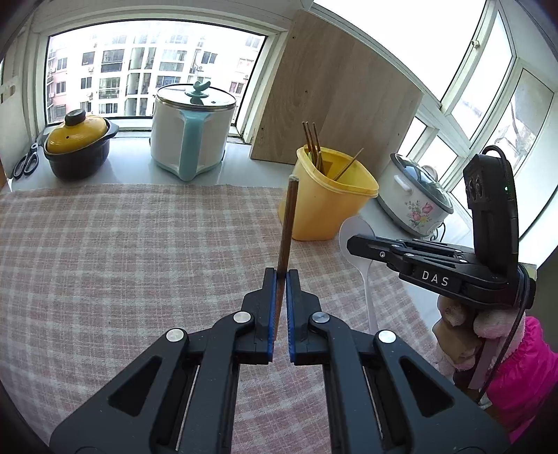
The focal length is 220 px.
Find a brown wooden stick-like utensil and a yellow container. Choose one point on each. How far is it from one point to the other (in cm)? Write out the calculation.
Brown wooden stick-like utensil: at (353, 160), depth: about 38.8 cm
Yellow container: at (326, 202), depth: about 31.6 cm
Gap in the image plane: about 11.6 cm
Depth gap = 38.8 - 31.6 = 7.2 cm
Straight-line distance = sqrt(gap in the image plane^2 + depth gap^2) = sqrt(11.6^2 + 7.2^2) = 13.7 cm
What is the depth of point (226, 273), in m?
0.293
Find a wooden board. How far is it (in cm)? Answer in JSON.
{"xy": [332, 81], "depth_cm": 45.9}
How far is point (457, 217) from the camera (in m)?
1.121
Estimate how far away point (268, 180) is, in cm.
49.5
